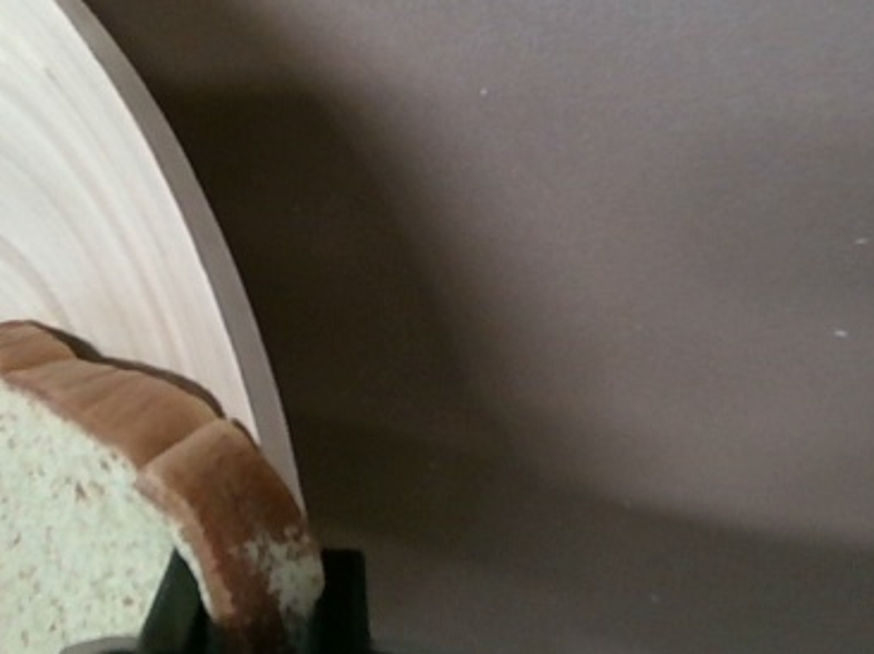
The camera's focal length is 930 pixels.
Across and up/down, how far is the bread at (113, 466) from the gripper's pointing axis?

Left 30 mm, up 23 mm

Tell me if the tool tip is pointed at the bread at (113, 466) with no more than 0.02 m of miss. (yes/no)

No

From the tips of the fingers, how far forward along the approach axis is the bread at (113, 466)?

9 mm

